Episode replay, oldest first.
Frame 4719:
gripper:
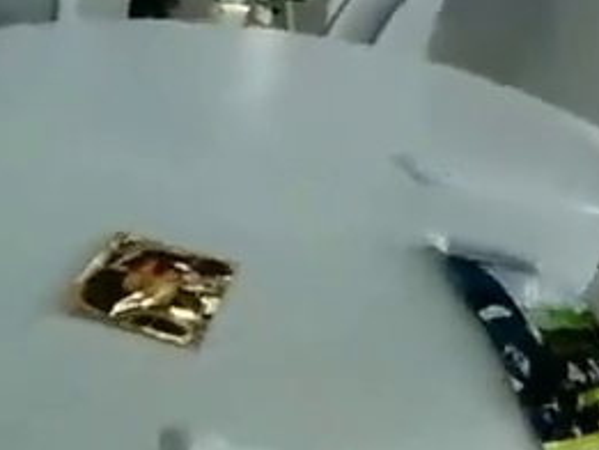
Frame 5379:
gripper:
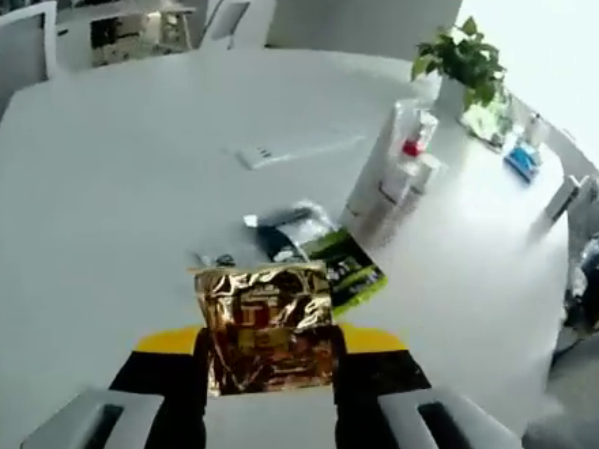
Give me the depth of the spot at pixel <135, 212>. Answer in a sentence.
The camera is 31.9 centimetres from the spot at pixel <135, 212>.
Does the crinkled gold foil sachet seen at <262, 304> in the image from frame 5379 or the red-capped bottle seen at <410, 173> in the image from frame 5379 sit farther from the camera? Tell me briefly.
The red-capped bottle, I'd say.
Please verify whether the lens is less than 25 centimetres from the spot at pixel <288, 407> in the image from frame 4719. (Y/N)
Y
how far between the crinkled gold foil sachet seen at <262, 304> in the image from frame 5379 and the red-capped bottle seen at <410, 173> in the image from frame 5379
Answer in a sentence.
I'd say 25.1 centimetres.
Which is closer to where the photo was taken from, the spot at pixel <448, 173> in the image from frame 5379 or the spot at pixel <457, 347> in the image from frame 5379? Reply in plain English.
Going with the spot at pixel <457, 347> in the image from frame 5379.
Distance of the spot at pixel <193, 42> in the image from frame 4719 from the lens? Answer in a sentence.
It's 65.7 centimetres away.
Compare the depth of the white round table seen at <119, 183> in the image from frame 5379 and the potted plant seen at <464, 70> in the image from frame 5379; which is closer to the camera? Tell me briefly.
Going with the white round table.
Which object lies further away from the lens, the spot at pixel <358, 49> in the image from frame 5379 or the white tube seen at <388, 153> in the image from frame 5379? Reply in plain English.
Looks like the spot at pixel <358, 49> in the image from frame 5379.
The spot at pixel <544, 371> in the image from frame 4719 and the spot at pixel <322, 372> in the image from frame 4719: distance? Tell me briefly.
Estimated: 12.8 centimetres.
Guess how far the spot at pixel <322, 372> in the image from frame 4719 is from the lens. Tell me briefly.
Estimated at 19.2 centimetres.
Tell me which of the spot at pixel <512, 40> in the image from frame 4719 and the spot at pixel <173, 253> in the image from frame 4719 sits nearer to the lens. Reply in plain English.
Going with the spot at pixel <173, 253> in the image from frame 4719.
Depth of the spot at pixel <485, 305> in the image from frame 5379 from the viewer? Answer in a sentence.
The spot at pixel <485, 305> in the image from frame 5379 sits about 35.3 centimetres away.
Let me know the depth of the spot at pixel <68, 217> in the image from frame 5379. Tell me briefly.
Maybe 28.2 centimetres.
